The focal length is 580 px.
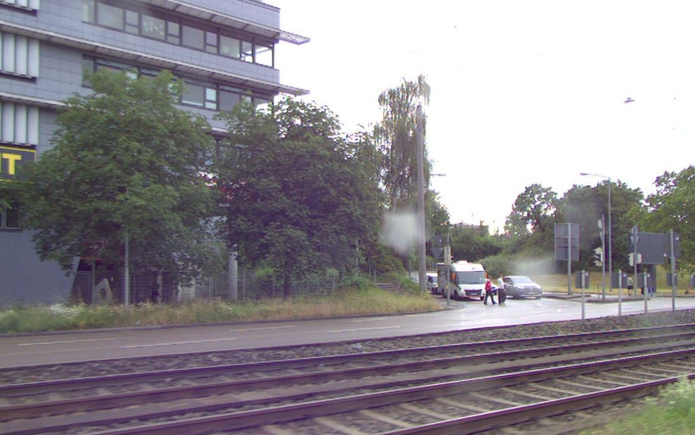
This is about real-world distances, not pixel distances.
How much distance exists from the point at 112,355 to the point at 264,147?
1854 centimetres

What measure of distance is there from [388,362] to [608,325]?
998 cm

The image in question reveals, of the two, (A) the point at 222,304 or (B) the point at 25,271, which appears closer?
(A) the point at 222,304

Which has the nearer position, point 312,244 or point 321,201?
point 312,244

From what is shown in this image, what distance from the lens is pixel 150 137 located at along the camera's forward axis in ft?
72.4

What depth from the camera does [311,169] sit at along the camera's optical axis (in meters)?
26.8

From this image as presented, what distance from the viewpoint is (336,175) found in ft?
90.4

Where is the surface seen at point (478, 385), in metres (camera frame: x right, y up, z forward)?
(1.82, -2.26, 8.12)

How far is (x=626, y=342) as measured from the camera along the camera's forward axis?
40.3 ft

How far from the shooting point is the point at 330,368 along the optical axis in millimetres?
8888

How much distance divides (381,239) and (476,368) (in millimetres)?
36048

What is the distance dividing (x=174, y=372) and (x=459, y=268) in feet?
139

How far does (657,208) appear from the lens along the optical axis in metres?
73.7

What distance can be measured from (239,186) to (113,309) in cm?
1334

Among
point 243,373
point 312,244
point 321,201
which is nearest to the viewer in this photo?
point 243,373

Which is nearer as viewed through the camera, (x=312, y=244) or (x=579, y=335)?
(x=579, y=335)

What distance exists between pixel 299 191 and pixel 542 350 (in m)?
17.2

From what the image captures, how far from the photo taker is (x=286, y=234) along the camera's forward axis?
25.8m

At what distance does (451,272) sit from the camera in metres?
45.6

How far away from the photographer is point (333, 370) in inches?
350

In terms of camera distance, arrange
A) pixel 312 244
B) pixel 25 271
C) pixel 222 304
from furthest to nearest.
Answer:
pixel 25 271
pixel 312 244
pixel 222 304

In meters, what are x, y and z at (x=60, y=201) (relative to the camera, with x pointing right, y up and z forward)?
(-11.32, 0.63, 22.17)

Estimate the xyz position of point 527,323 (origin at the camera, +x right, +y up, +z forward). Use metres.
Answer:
(4.85, -2.76, 15.97)
